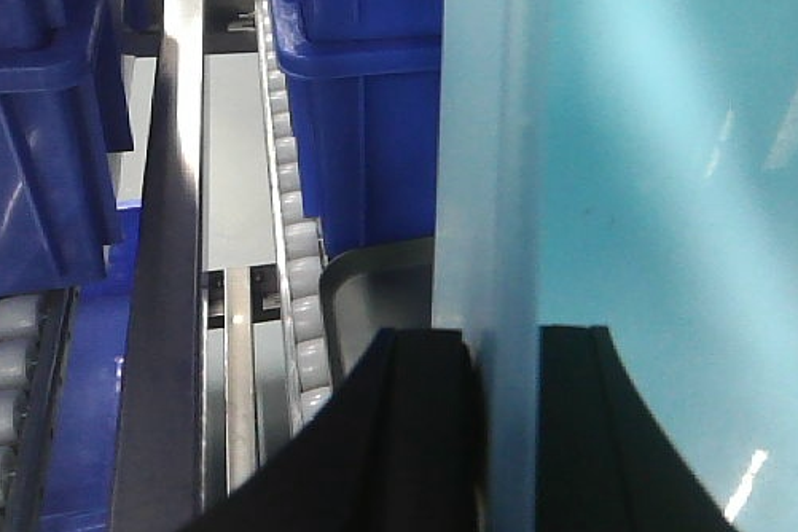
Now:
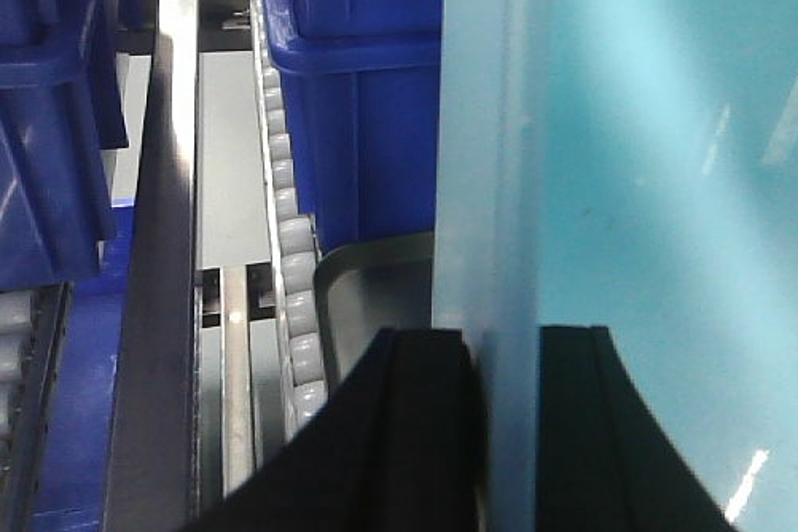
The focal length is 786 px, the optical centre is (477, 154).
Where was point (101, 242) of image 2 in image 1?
[107, 246]
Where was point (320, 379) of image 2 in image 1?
[327, 385]
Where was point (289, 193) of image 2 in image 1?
[294, 197]
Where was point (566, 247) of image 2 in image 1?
[571, 248]
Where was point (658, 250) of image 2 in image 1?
[663, 251]
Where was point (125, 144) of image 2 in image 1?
[130, 147]
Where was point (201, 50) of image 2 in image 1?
[206, 52]
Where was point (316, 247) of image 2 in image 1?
[322, 251]
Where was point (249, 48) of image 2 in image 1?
[254, 50]
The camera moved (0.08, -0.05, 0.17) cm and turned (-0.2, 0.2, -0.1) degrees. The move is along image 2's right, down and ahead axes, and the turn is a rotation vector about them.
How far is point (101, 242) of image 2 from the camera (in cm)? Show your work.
In image 1: (107, 246)
Lens distortion: small
With the camera's turn undone = (107, 246) rotated by (0.2, -0.2, 0.1) degrees = (104, 243)
Disparity in x = 104 − 101 = 3 px, too small to triangulate
Estimated depth ≈ 52.4 cm
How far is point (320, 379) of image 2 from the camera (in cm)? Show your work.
In image 1: (327, 385)
Lens distortion: small
With the camera's turn undone = (327, 385) rotated by (0.2, -0.2, 0.1) degrees = (324, 382)
Disparity in x = 324 − 320 = 4 px, too small to triangulate
Estimated depth ≈ 47.7 cm
